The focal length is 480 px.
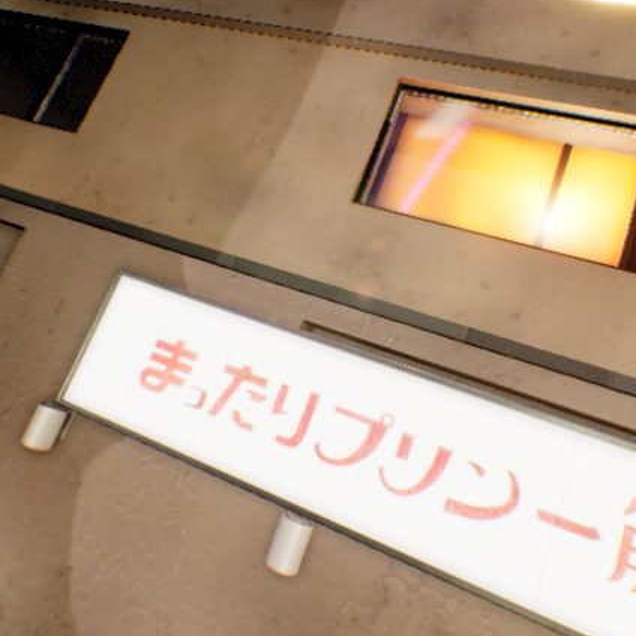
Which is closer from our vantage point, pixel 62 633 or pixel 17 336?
pixel 62 633

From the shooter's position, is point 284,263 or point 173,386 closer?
point 173,386

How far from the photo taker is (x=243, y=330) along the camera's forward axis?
471cm

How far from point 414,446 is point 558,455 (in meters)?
1.14

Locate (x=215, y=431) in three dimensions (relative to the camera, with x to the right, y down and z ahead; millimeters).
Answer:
(-967, 1059, 4494)

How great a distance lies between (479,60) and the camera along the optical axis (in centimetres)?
529

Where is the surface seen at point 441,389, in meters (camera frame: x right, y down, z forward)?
(1.08, 0.62, 4.22)

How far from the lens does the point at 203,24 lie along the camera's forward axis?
20.4 feet

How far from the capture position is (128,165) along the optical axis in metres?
5.82

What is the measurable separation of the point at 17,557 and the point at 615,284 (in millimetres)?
6323

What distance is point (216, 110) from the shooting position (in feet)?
19.0

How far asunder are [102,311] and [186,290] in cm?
90

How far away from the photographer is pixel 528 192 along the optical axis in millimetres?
5394

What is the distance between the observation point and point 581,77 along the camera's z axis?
501cm

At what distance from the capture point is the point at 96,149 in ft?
19.6

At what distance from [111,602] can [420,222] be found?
471 centimetres

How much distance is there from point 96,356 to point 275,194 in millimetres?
2565

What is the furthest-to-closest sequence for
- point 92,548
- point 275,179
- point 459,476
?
point 275,179 → point 92,548 → point 459,476

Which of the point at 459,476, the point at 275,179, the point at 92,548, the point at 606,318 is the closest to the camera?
the point at 459,476

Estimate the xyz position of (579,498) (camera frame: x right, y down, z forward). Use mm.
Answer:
(2049, 1417, 3807)

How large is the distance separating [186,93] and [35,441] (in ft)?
14.3

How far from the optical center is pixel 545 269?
456cm
